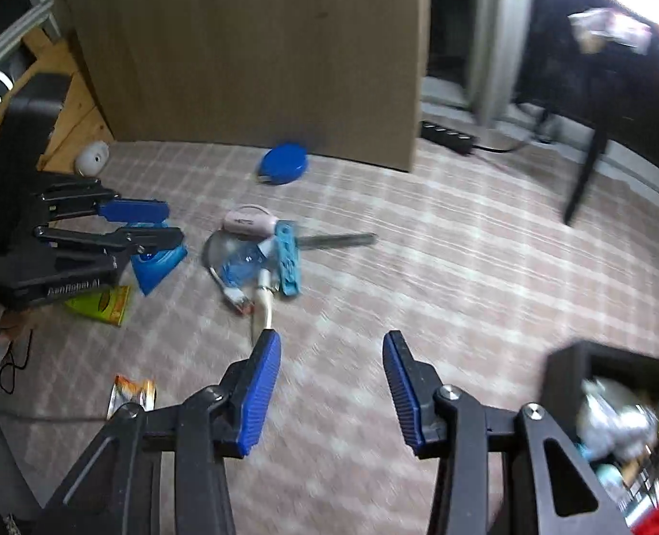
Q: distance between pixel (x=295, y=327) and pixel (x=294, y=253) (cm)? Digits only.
5.9
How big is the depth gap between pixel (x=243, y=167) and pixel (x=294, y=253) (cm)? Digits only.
8.1
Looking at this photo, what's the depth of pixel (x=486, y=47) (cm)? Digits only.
21.0
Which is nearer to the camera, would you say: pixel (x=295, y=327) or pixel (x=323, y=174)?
pixel (x=295, y=327)
